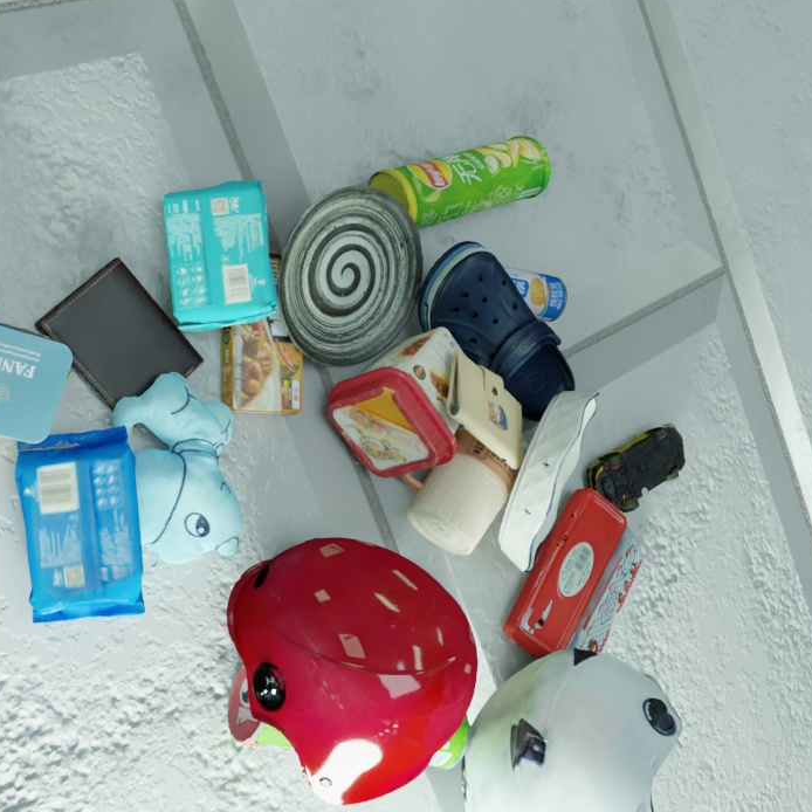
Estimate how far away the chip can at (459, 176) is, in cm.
115.7
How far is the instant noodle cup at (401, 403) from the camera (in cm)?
107.2
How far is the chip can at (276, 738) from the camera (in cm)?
101.3
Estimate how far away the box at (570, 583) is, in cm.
122.3
